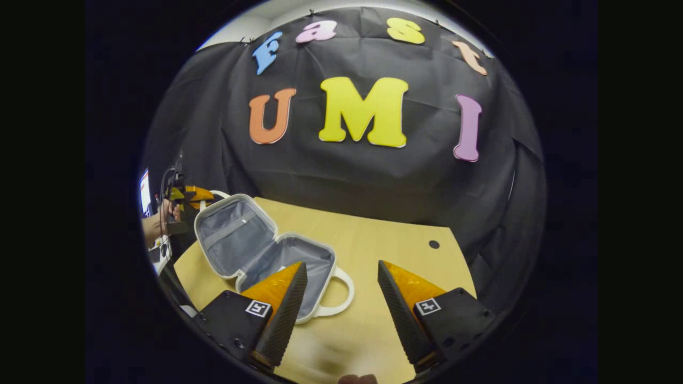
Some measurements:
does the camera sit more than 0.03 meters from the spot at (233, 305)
yes

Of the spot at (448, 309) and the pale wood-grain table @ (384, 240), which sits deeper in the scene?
pale wood-grain table @ (384, 240)

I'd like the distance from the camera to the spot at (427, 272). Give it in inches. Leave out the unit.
20.8

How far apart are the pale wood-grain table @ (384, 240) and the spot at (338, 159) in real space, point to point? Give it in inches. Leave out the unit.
17.6

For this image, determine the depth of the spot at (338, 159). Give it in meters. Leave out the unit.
0.765

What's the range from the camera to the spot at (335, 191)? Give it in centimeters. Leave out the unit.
85.0

